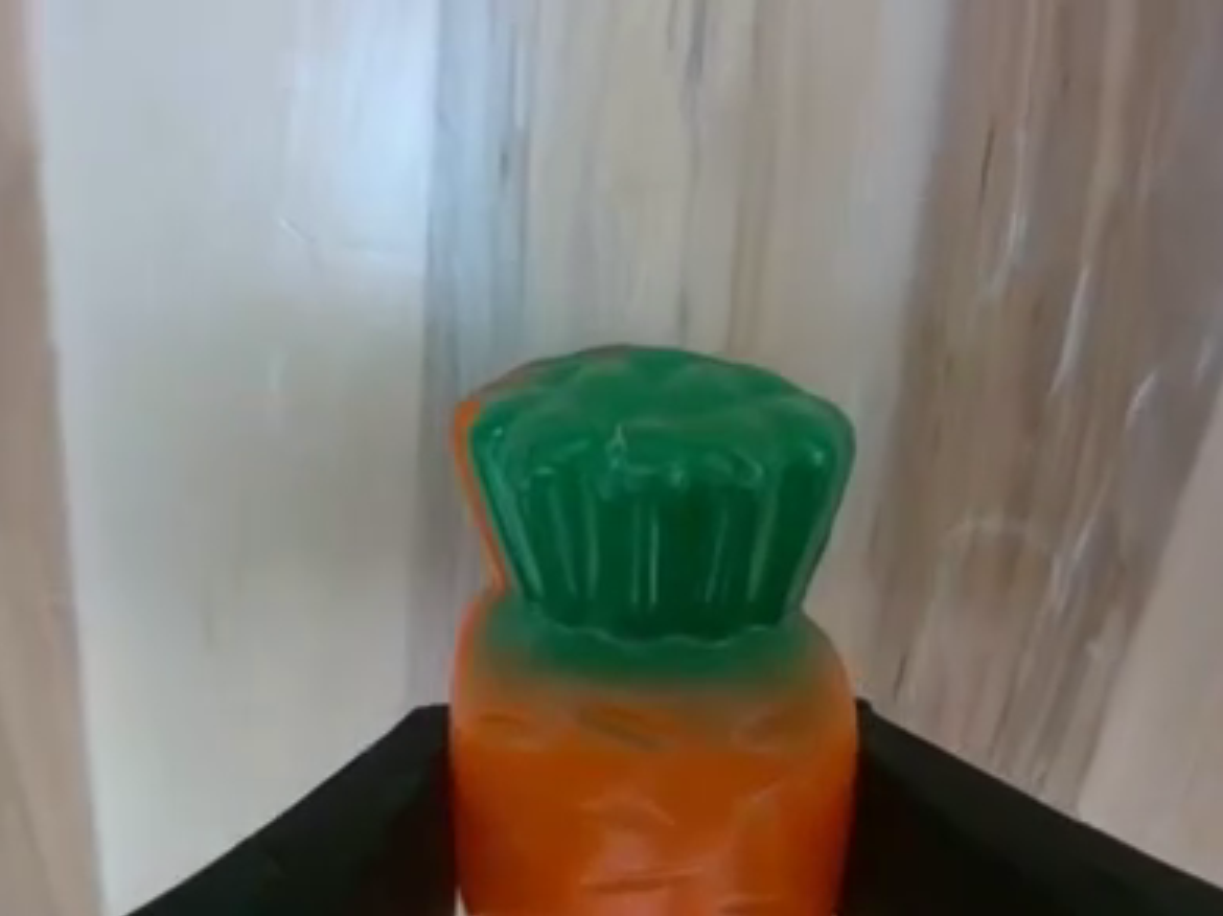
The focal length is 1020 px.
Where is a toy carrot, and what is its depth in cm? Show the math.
Pixel: (650, 688)
Opposite edges: (453, 738), (854, 738)
Size in the image = 854 - 453 = 401 px
True size: about 3.6 cm
Distance from the camera = focal length * true size / size in the image = 1020 * 3.6 / 401 = 9.2 cm
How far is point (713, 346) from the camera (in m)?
0.11
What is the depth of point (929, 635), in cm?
12.4
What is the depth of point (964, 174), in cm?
10.5
